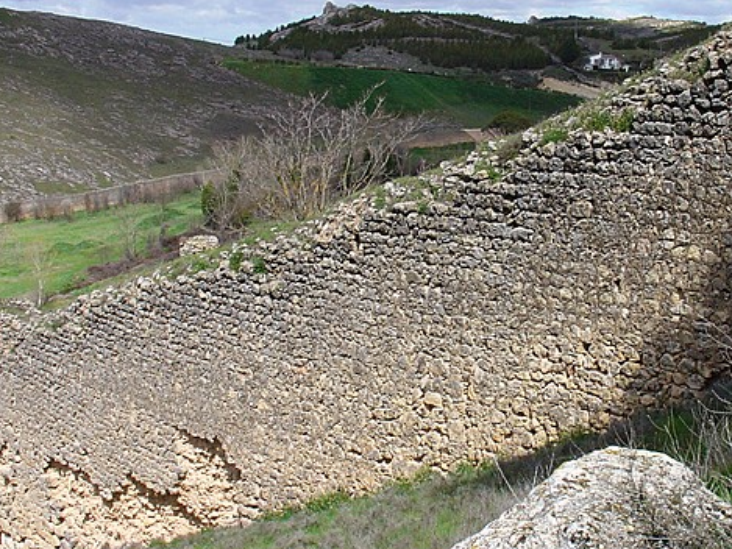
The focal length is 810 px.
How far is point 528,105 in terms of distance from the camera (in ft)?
181

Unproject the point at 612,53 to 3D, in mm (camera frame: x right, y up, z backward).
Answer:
(20153, 18073, -64315)

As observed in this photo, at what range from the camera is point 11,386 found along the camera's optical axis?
15788mm

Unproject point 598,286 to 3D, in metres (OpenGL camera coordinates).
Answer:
(2.70, -0.14, -9.23)

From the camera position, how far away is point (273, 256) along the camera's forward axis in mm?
11897

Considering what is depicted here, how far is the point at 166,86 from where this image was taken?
2769 inches

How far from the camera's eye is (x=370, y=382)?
11.3 metres

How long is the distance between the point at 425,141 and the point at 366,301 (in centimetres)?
3339

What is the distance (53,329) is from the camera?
1463cm

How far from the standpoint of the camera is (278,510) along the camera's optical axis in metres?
12.6

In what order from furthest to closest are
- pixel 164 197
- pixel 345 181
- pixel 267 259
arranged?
pixel 164 197, pixel 345 181, pixel 267 259

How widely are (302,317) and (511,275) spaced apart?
11.0 ft

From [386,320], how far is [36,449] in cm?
824

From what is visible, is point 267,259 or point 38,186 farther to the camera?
point 38,186

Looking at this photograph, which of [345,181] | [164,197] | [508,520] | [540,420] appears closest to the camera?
[508,520]

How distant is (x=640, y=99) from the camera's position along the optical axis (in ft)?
28.5

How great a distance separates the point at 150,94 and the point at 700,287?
6470cm

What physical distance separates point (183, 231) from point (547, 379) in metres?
28.0

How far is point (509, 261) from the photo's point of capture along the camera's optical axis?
32.3 ft

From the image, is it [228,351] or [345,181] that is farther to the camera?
[345,181]

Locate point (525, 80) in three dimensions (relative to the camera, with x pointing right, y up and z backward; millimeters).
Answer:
(13161, 16078, -65759)

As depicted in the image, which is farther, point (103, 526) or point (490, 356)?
point (103, 526)

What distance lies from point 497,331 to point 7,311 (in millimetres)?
9929
